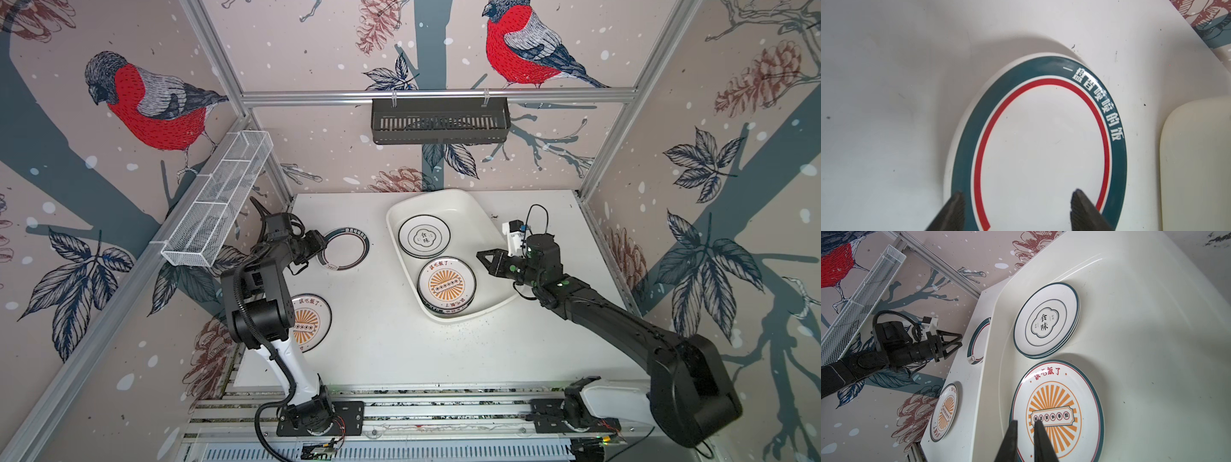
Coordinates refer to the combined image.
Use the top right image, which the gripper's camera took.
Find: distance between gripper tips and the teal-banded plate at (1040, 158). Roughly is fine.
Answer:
8 centimetres
